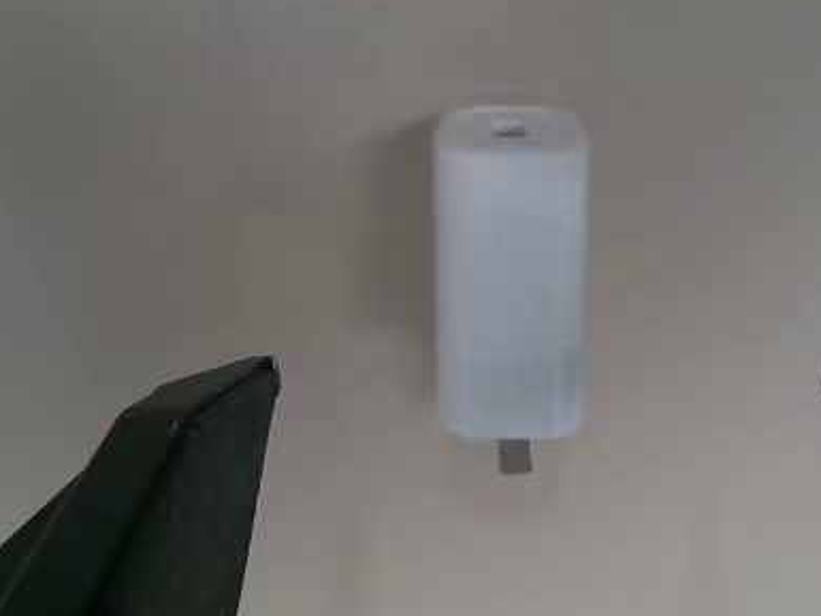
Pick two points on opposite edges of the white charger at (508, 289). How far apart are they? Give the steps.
Actual span ≈ 2.3 cm
Edges: (436, 289), (585, 289)
Apparent span = 585 - 436 = 149 px
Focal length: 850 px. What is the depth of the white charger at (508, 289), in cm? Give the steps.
Distance from the camera = focal length × actual span / apparent span = 850 × 2.3 / 149 = 13.1 cm
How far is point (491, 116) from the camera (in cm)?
14.6
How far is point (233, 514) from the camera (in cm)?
8.5
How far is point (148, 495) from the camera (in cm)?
6.7
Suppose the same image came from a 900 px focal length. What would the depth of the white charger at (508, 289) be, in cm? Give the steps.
Distance from the camera = focal length × actual span / apparent span = 900 × 2.3 / 149 = 13.9 cm
